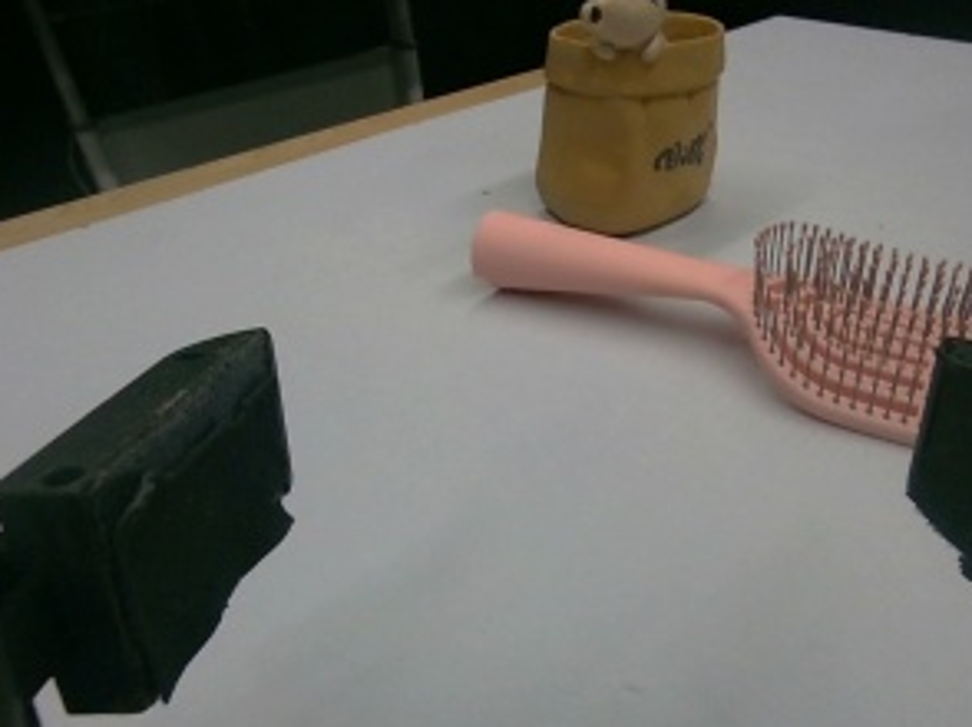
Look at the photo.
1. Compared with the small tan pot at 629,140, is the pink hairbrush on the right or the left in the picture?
Right.
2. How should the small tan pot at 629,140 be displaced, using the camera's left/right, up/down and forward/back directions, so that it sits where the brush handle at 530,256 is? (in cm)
Left by 4.0 centimetres / down by 5.3 centimetres / back by 2.4 centimetres.
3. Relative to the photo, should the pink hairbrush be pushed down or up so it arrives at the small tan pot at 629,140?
Up.
